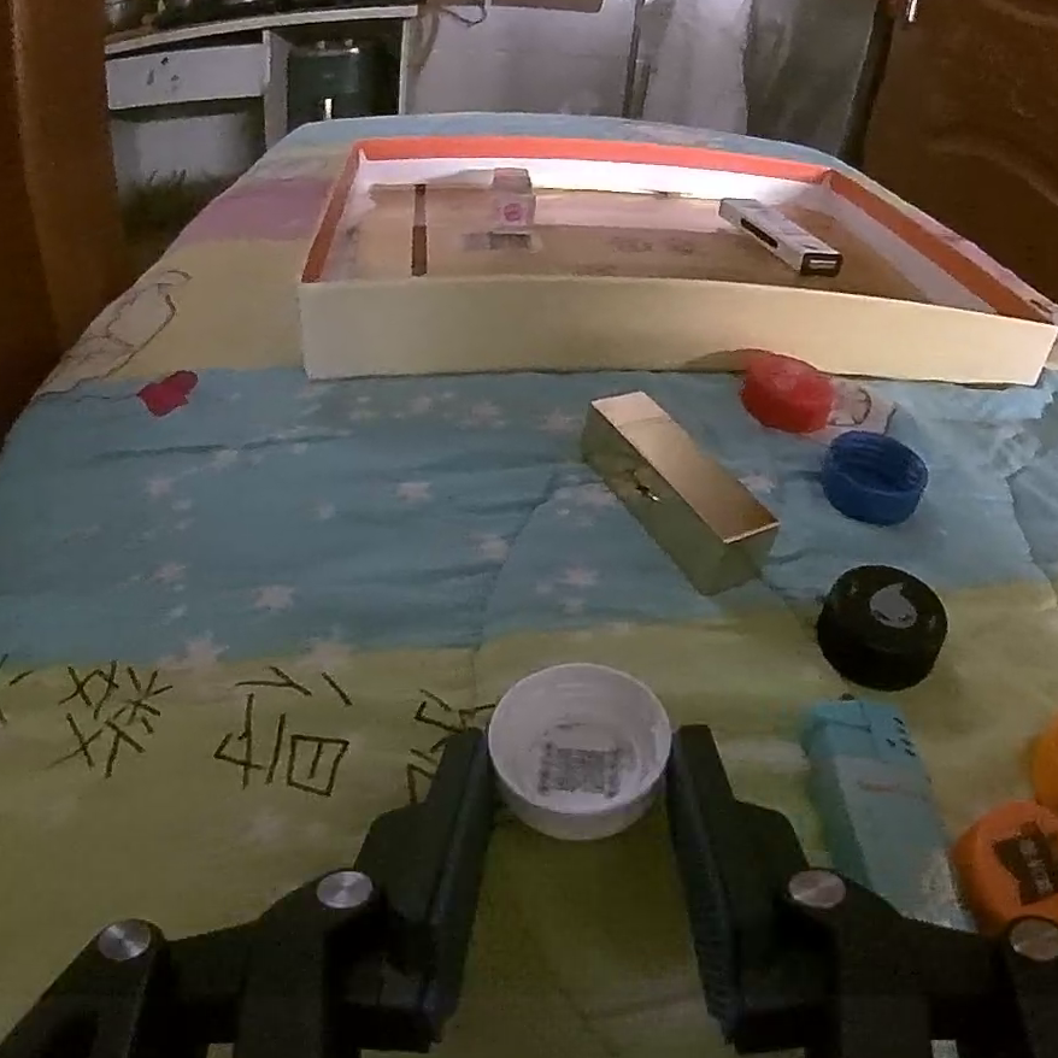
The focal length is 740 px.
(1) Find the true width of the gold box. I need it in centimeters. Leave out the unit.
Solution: 2.4
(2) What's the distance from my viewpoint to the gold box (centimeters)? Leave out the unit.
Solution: 17.5
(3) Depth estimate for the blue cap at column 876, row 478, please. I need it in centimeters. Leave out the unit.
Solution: 20.3
